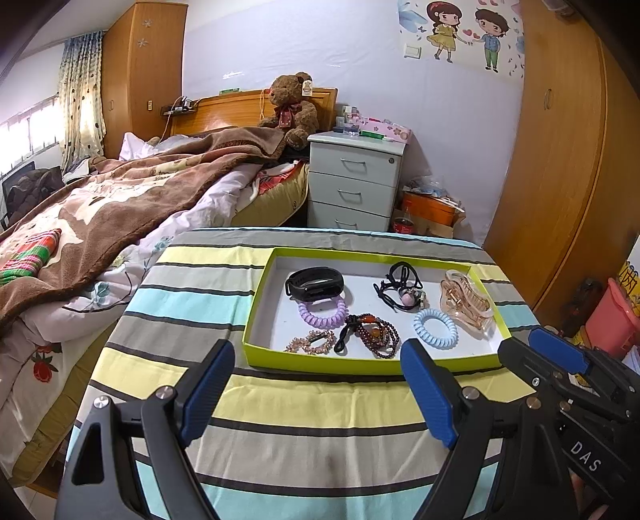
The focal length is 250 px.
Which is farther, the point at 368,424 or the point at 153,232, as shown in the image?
the point at 153,232

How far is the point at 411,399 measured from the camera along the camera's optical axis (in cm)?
18.9

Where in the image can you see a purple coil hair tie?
(322, 314)

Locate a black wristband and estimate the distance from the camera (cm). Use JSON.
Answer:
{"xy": [315, 283], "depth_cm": 26.3}

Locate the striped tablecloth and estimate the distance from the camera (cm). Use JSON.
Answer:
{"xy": [304, 404], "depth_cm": 18.5}

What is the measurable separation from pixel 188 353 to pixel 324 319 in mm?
142

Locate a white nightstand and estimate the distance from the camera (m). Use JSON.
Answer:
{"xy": [356, 180], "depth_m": 0.971}

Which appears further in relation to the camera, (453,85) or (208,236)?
(453,85)

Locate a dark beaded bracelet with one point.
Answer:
(372, 330)

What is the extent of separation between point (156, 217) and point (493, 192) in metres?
1.60

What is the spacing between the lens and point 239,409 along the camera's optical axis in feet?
0.57

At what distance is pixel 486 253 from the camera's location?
402mm

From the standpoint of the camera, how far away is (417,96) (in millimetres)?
1002

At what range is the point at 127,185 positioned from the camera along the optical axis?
2.749 ft

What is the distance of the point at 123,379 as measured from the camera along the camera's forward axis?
17.2 cm

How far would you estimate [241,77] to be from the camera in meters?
1.27

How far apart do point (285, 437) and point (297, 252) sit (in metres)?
0.21

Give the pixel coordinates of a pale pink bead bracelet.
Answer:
(312, 342)

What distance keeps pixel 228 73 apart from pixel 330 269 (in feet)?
6.21

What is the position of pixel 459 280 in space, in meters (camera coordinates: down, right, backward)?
(0.007, 0.178, -0.270)

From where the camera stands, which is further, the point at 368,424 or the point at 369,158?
the point at 369,158

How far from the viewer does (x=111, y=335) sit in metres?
0.21

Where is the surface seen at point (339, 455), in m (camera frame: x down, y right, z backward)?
(0.137, 0.018, -0.151)
